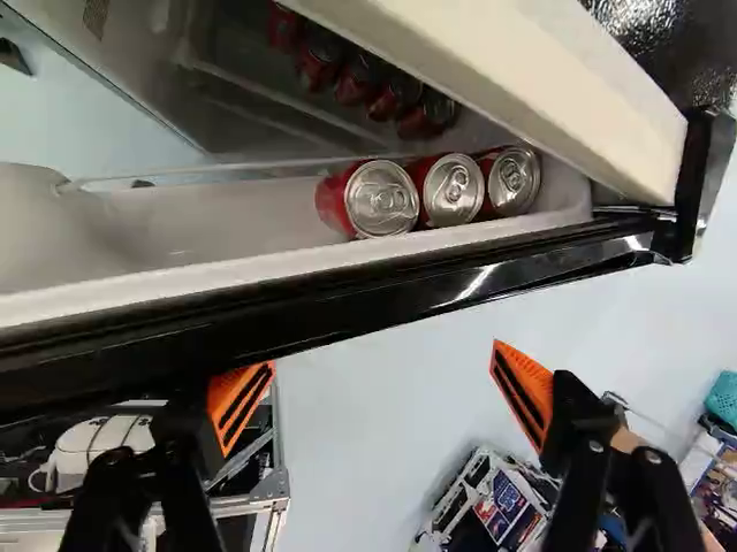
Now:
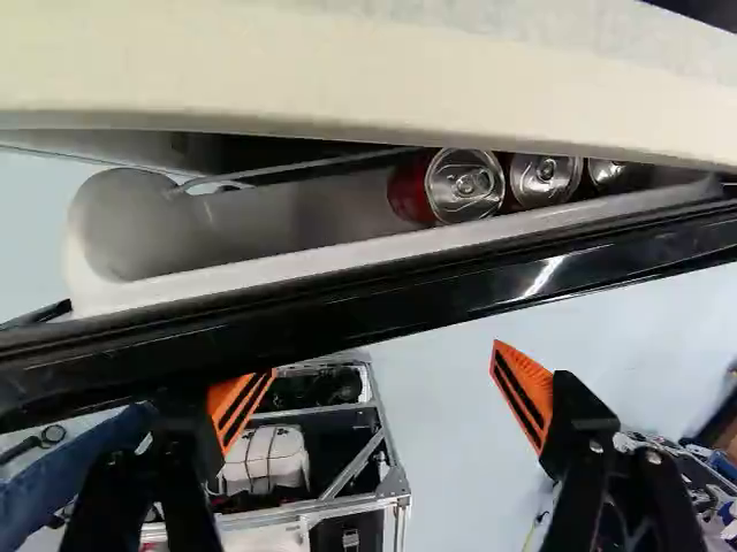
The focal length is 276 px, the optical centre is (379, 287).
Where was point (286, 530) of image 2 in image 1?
hidden
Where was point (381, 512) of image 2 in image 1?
[253, 517]
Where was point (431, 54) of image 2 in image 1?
out of view
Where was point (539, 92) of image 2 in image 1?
[473, 19]
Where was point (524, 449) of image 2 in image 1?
[414, 466]
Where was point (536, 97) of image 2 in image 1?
[469, 21]
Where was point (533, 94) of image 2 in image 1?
[468, 18]
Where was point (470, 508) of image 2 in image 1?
[353, 528]
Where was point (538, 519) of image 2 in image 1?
[416, 538]
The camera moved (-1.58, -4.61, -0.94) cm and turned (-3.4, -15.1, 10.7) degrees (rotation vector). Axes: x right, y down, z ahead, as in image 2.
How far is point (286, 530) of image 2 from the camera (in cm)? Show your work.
In image 1: hidden, so can't triangulate
Estimated depth: about 45.1 cm
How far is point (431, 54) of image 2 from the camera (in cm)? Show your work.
In image 1: out of view, so can't triangulate
Estimated depth: about 8.6 cm
